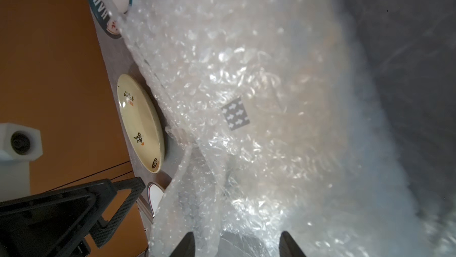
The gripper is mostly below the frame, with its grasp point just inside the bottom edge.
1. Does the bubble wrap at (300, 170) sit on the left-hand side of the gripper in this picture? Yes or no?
no
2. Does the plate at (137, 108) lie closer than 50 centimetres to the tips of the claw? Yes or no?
yes
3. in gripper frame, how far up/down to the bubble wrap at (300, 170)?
up: 2.0 centimetres
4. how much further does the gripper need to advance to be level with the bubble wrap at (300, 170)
approximately 3.6 centimetres
